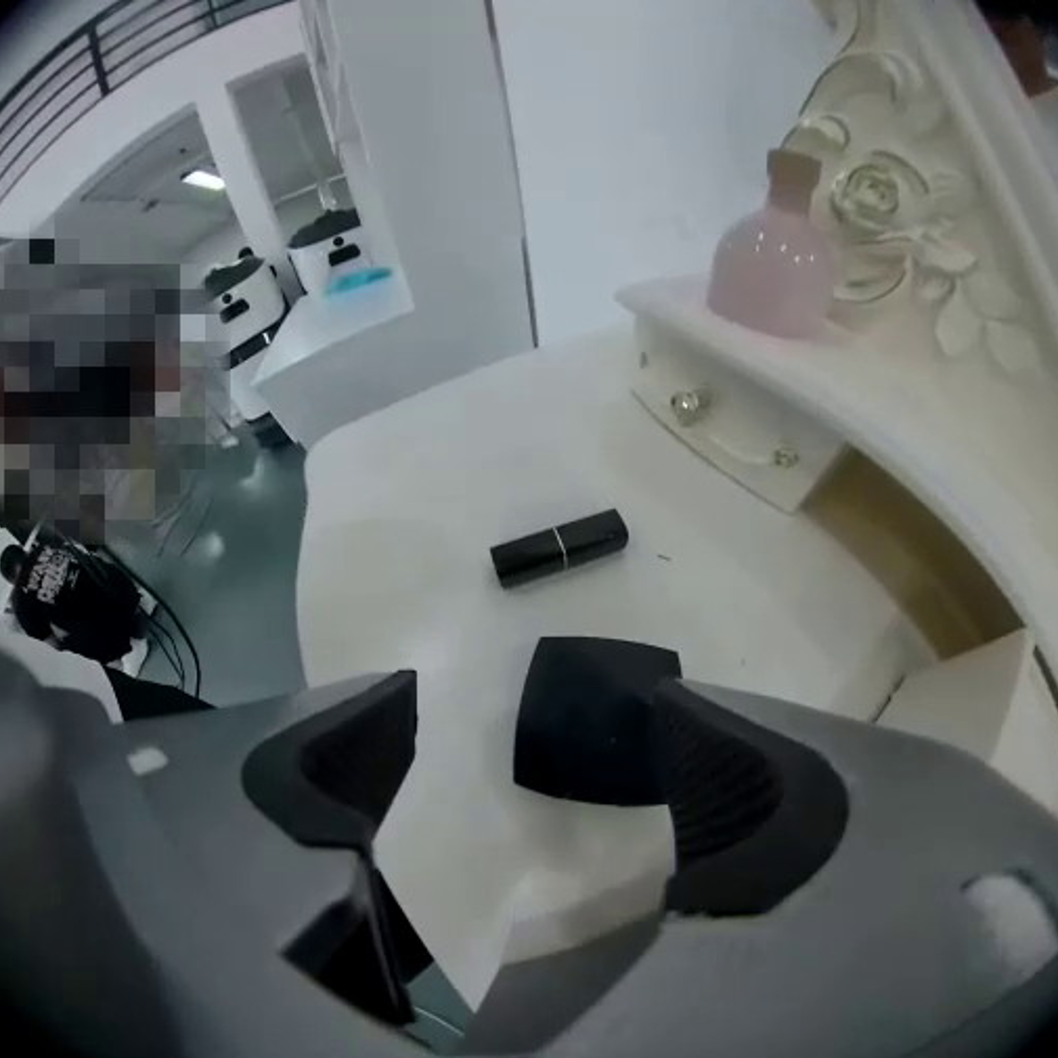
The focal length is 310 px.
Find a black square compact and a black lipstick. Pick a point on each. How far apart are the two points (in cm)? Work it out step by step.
Black square compact: at (587, 732), depth ≈ 11.1 cm
Black lipstick: at (558, 549), depth ≈ 16.6 cm
Offset across the image ≈ 6.9 cm
Depth offset = 16.6 − 11.1 = 5.5 cm
Straight-line distance = √(offset across the image² + depth offset²) = √(6.9² + 5.5²) = 8.8 cm
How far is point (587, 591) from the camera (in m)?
0.170
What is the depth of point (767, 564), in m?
0.162
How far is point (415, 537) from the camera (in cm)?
20.6
